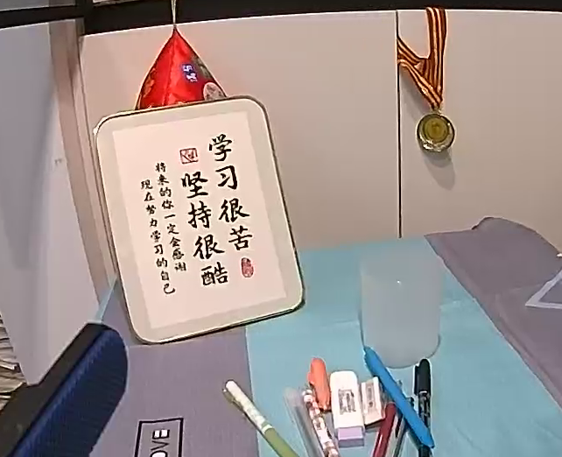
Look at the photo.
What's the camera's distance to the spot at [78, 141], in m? About 0.846 m.
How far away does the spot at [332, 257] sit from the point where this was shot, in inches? 27.6 in or so.
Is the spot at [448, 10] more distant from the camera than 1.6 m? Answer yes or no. no
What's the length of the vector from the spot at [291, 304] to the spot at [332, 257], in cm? That's roughly 13.7 cm.
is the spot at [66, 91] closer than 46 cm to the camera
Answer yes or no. no
